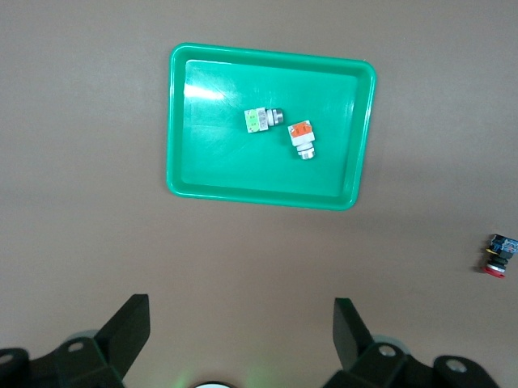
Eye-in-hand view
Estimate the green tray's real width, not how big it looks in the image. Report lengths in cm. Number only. 33.4
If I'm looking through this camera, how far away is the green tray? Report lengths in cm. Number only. 56.2
